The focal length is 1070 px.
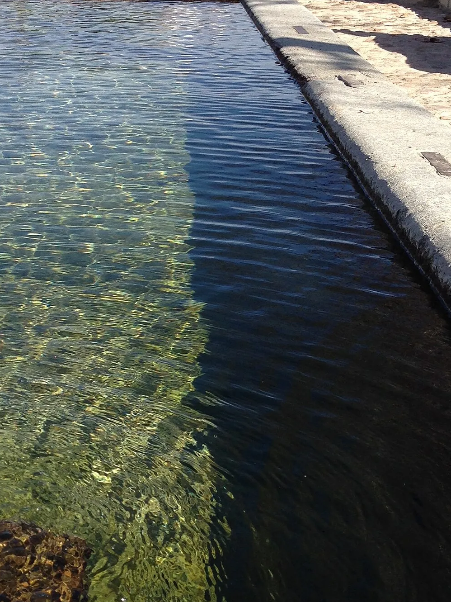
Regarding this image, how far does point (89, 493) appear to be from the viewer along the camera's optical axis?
3090mm

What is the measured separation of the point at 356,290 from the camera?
453cm

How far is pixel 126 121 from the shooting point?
7051mm

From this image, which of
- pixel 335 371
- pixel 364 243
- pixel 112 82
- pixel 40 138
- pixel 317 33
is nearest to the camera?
pixel 335 371

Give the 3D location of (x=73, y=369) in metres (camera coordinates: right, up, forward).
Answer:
(-0.54, -0.24, 3.79)

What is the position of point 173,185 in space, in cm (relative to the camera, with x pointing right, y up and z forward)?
(-29, 64, 590)

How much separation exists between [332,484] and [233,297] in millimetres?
1471

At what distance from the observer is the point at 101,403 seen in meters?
3.58

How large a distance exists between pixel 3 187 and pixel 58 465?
277 cm

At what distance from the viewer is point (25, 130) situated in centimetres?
669

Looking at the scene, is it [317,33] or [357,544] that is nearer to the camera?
[357,544]

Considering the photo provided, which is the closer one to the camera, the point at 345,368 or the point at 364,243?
the point at 345,368

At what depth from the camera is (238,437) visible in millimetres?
3413

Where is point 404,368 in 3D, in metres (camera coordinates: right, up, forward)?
(0.63, -0.24, 3.85)

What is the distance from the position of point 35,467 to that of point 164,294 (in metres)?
1.44

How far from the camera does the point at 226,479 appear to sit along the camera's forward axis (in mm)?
3195

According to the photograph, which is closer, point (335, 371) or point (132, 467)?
point (132, 467)

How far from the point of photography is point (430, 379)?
3757mm

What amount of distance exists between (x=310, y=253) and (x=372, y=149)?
41.9 inches

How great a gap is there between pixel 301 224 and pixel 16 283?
1555 millimetres

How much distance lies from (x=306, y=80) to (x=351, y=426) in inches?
195

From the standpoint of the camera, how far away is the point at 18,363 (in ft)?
12.5

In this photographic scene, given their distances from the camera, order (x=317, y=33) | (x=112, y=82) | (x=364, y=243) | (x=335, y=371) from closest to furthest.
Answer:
(x=335, y=371) → (x=364, y=243) → (x=112, y=82) → (x=317, y=33)
